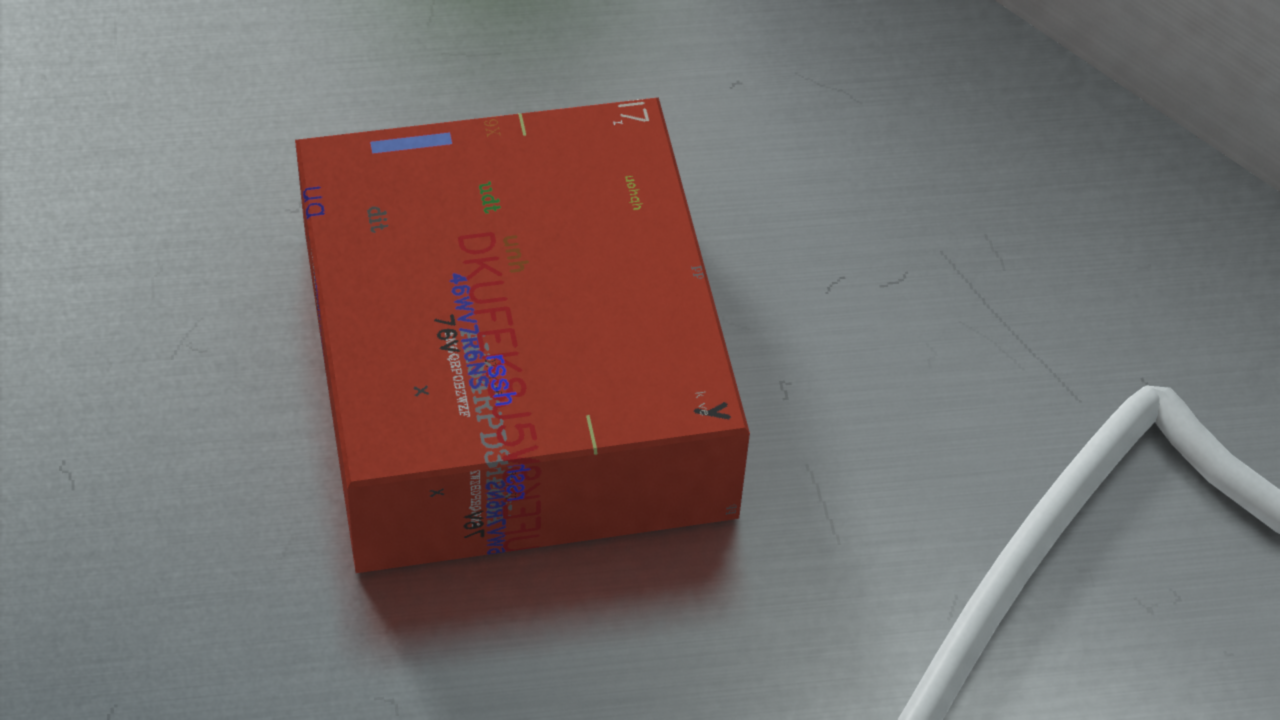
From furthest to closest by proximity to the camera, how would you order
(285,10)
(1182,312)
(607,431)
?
(285,10)
(1182,312)
(607,431)

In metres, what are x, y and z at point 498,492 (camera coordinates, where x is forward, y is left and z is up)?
(0.437, 0.025, -0.023)

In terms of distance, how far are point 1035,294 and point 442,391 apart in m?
0.128

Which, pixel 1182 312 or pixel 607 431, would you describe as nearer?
pixel 607 431

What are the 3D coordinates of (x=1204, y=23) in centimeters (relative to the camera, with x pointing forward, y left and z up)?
(50.3, -11.4, 6.8)

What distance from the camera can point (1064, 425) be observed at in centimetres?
47.6

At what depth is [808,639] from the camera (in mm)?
445

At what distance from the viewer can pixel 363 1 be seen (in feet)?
1.766

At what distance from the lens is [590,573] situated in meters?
0.452

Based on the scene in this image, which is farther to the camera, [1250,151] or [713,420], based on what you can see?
[1250,151]

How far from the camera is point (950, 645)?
43.8 cm

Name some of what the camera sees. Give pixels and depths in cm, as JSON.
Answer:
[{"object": "box", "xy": [517, 334], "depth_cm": 44.8}]

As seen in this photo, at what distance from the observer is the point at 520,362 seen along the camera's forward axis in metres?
0.444

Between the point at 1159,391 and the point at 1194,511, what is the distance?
2.4 cm

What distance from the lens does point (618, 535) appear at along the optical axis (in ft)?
1.496

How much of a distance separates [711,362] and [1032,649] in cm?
7.7

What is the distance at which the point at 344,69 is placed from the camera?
526 mm

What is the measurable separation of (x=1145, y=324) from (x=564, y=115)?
0.122 m
